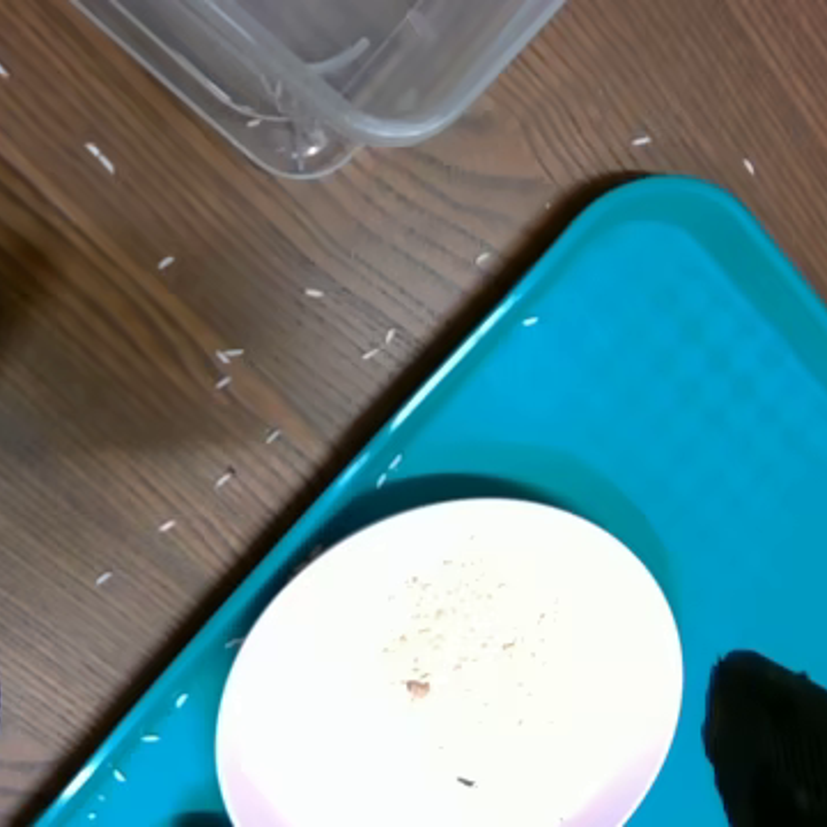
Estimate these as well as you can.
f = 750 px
**In the wrist cam, what up/down offset separates the end effector's pointing axis from the round white plate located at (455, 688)?
1. down: 6 inches
2. up: 6 inches**
1.

**Along the gripper's pointing direction, would the teal tray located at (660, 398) lie beyond a 20 inches advance?
1. Yes
2. No**
2.

**right of the claw: the round white plate?
1. No
2. Yes**
2.

**What's the lateral misalignment of the teal tray relative to the jaws?
1. left: 5 inches
2. right: 5 inches**
2.

**remaining end effector advance to the round white plate?
1. 6 inches
2. 3 inches**
1.

